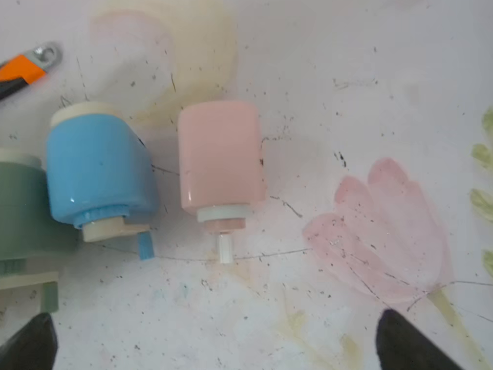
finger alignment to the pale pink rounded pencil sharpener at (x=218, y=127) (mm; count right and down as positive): [1, -5]
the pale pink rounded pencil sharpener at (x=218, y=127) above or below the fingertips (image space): above
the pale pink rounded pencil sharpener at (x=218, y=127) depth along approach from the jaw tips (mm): 124
